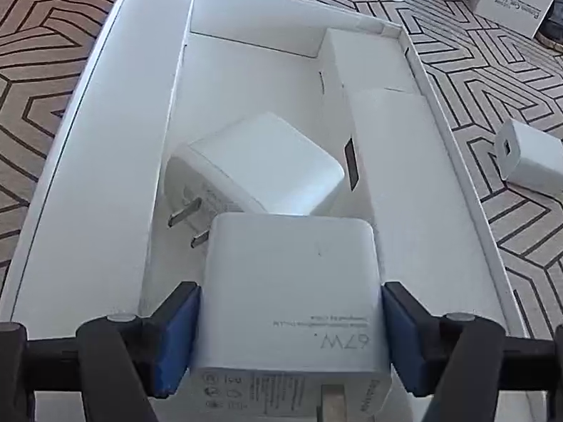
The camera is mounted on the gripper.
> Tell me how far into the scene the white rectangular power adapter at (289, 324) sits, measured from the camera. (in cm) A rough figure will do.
Approximately 13 cm.
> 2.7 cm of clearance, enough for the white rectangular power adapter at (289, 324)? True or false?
false
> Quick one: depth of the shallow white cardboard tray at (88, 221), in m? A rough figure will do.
0.16 m.
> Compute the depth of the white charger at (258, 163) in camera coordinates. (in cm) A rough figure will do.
I'd say 20 cm.
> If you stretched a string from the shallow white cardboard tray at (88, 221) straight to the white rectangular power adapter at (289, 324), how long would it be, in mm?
I get 78 mm.
